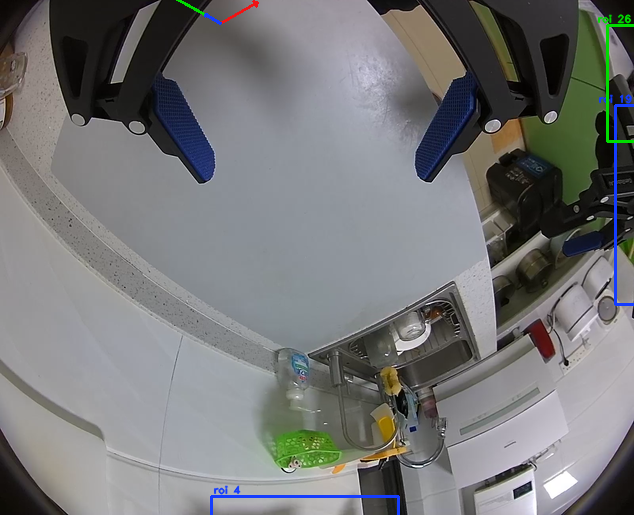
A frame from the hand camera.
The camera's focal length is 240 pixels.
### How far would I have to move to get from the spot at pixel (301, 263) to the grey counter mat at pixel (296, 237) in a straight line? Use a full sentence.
Measured point to point, the spot at pixel (301, 263) and the grey counter mat at pixel (296, 237) are 5.3 centimetres apart.

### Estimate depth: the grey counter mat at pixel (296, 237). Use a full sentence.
The grey counter mat at pixel (296, 237) has a depth from the camera of 35.4 centimetres.

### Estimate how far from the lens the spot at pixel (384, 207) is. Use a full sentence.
From the lens, the spot at pixel (384, 207) is about 33.3 centimetres away.

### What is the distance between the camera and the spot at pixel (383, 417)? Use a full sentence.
Seen from the camera, the spot at pixel (383, 417) lies at a depth of 47.7 centimetres.

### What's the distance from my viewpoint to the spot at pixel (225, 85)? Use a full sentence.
The spot at pixel (225, 85) lies at roughly 21.6 centimetres from the camera.

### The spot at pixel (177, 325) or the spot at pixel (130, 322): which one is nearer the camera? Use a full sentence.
Between the spot at pixel (130, 322) and the spot at pixel (177, 325), the nearer to the camera turns out to be the spot at pixel (130, 322).

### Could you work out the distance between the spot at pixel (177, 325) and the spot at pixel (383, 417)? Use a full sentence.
The spot at pixel (177, 325) and the spot at pixel (383, 417) sit about 51.9 centimetres from each other.

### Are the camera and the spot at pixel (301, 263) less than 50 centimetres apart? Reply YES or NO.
YES

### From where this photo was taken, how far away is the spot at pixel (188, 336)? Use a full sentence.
From the look of it, the spot at pixel (188, 336) is 40.5 centimetres from the camera.

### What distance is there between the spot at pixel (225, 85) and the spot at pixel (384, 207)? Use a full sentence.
The distance of the spot at pixel (225, 85) from the spot at pixel (384, 207) is about 26.2 centimetres.

